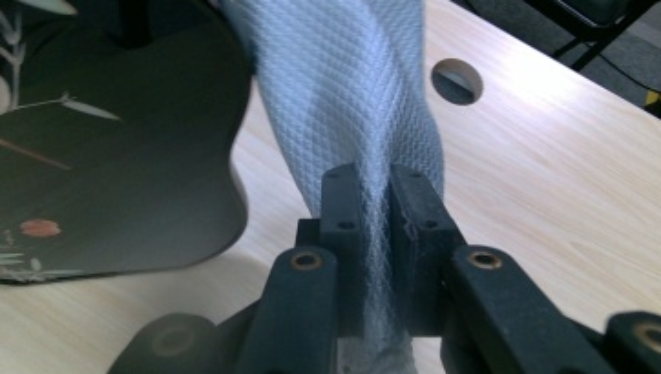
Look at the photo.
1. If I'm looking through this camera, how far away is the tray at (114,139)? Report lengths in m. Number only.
0.143
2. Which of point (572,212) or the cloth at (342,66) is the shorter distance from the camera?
cloth at (342,66)
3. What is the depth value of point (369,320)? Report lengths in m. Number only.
0.089
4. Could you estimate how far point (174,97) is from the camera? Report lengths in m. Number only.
0.129
